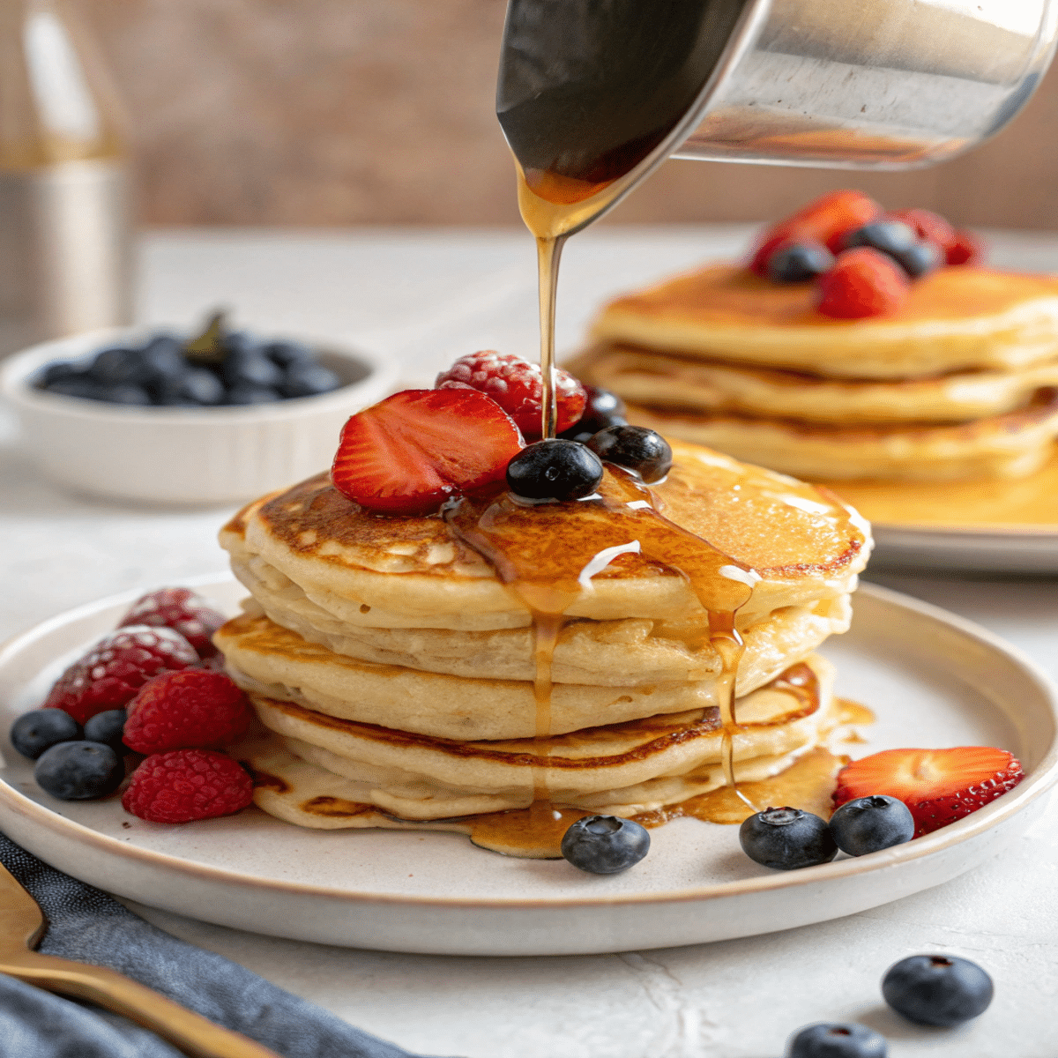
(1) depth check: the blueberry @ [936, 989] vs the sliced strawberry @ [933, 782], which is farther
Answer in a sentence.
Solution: Between the blueberry @ [936, 989] and the sliced strawberry @ [933, 782], the one lying at greater depth is the sliced strawberry.
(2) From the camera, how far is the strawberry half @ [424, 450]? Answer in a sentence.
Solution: Looking through the camera, the strawberry half @ [424, 450] is about 361 millimeters away.
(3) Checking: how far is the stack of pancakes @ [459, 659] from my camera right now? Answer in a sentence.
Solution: The z-distance from the camera to the stack of pancakes @ [459, 659] is 353 millimeters.
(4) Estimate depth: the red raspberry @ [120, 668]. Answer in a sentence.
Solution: Relative to the camera, the red raspberry @ [120, 668] sits at a depth of 386 millimeters.
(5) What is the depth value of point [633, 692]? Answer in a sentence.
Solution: The picture puts point [633, 692] at a depth of 357 millimeters.
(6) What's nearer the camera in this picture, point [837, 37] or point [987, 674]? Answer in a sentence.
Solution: Comparing how far point [837, 37] and point [987, 674] are from the camera, the nearer is point [837, 37].
